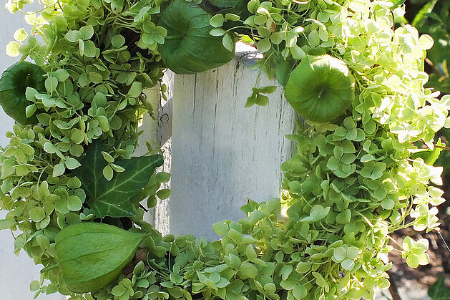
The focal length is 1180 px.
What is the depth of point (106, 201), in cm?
72.2
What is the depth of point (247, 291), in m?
0.702
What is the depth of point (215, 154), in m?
0.780
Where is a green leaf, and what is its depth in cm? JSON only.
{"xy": [119, 183], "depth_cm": 72.3}
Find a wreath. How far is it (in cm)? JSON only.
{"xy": [112, 185], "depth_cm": 72.3}
